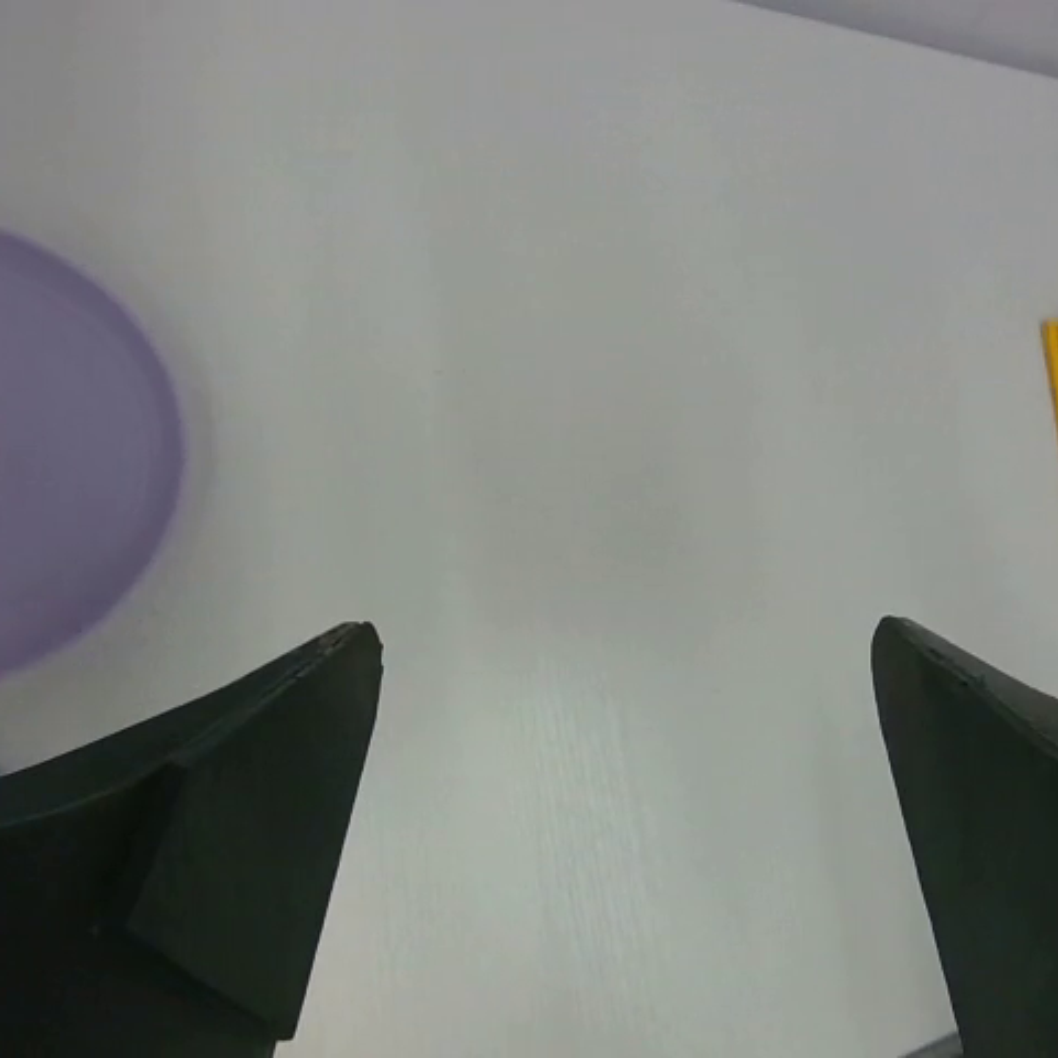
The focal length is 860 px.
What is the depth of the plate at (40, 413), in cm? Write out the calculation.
Real size ≈ 18.5 cm
Edges: (42, 250), (42, 655)
Size in the image = 655 - 250 = 405 px
Distance from the camera = focal length × real size / size in the image = 860 × 18.5 / 405 = 39.3 cm
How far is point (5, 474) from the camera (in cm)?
37.0
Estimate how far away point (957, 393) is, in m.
0.632
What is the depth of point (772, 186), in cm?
59.4
